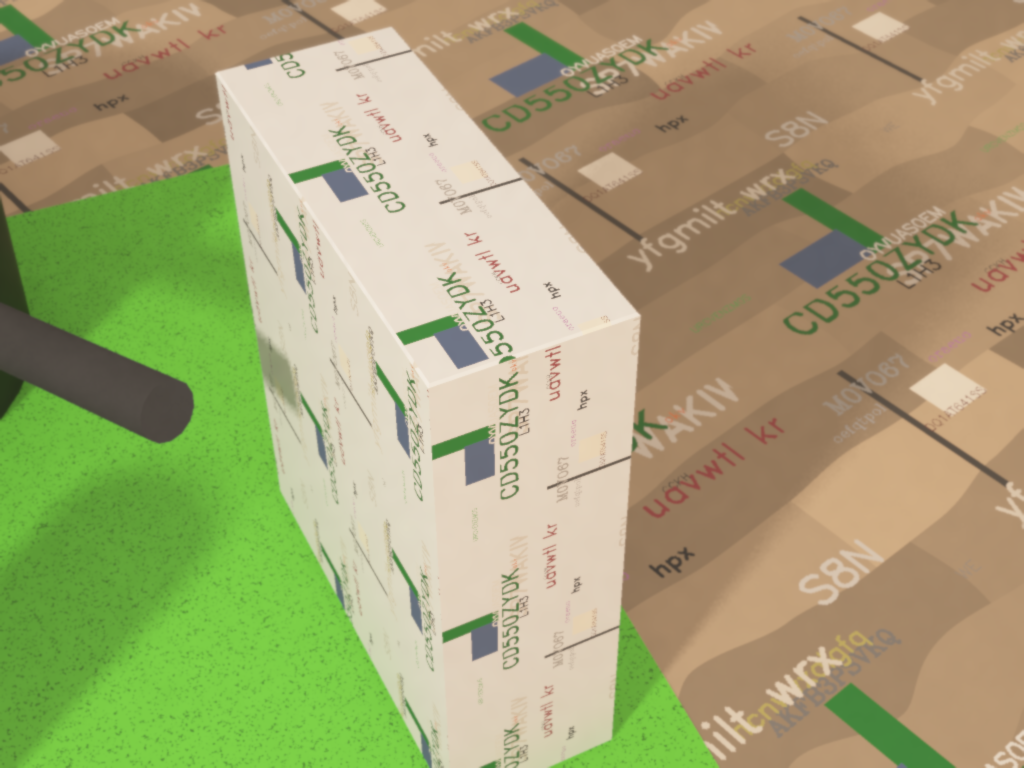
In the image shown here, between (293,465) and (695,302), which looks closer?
(293,465)

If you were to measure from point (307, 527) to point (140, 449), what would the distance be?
97mm

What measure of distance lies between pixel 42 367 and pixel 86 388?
24 millimetres

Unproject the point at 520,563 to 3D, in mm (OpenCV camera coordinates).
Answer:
(3, 55, 478)

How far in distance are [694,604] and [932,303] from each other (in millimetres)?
223

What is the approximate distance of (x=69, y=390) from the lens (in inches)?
20.43

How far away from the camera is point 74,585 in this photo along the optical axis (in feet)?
2.05

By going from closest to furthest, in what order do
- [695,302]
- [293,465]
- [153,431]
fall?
[153,431] → [293,465] → [695,302]

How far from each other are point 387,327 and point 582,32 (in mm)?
543

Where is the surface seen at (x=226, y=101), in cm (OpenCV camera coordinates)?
(-9.5, -9.4, 52.0)

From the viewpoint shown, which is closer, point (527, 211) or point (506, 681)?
point (527, 211)

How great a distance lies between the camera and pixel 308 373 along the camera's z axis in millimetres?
538

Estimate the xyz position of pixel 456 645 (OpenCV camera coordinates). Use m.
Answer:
(-0.017, 0.082, 0.489)

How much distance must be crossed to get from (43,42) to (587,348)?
23.93 inches

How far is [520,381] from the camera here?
1.396 ft

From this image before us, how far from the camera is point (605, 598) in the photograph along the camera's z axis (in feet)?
1.68

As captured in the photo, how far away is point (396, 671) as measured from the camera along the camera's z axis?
1.845 ft

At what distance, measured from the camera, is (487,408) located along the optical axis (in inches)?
16.78

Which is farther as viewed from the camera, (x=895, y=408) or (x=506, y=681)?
(x=895, y=408)

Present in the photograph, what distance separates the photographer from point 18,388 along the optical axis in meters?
0.70

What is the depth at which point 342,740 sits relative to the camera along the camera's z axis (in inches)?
22.55

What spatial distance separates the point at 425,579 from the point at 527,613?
0.124 ft

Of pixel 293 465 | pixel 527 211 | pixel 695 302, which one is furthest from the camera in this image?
pixel 695 302
